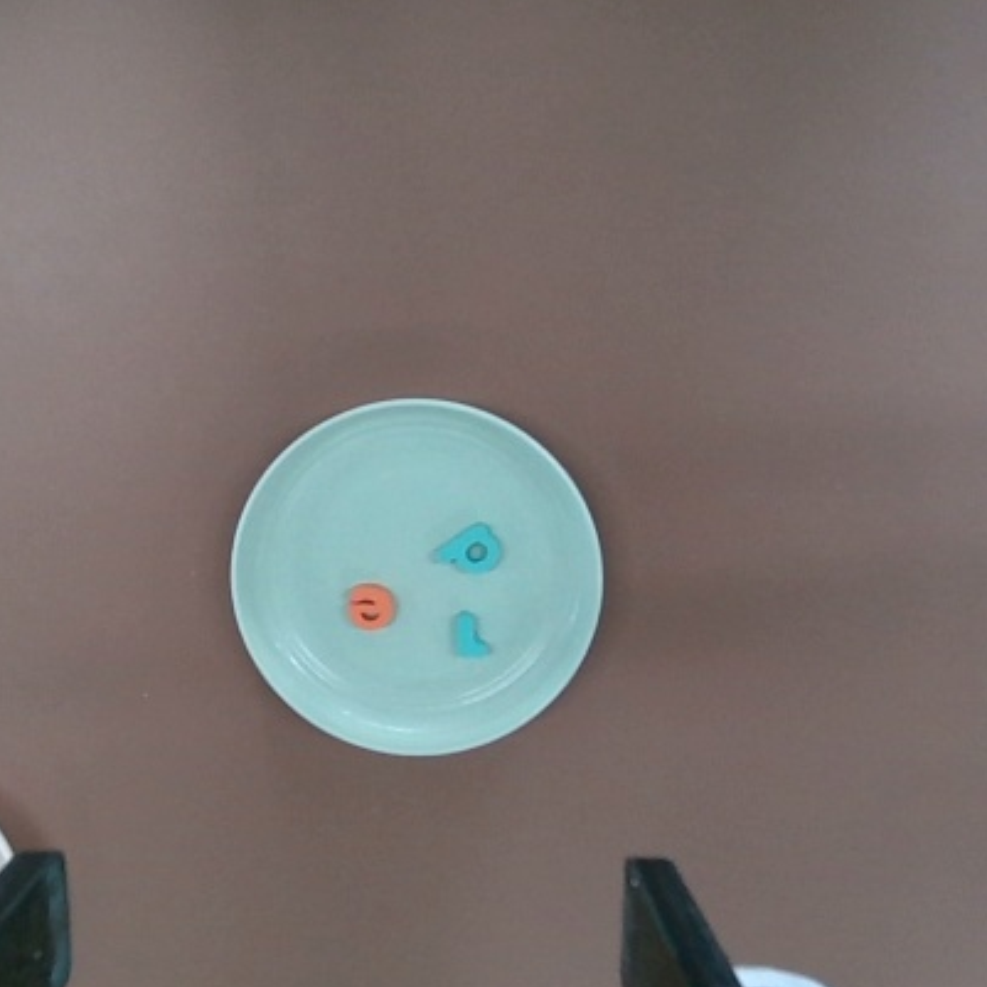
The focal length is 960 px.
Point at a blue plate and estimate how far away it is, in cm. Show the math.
Pixel: (429, 503)
Edges: (232, 577), (601, 577)
Span in pixels = 601 - 232 = 369 px
Actual span ~ 20.1 cm
Depth = focal length * actual span / span in pixels = 960 * 20.1 / 369 = 52.3 cm
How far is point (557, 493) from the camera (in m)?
0.513
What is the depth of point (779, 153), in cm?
47.3
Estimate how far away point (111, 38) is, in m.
0.479
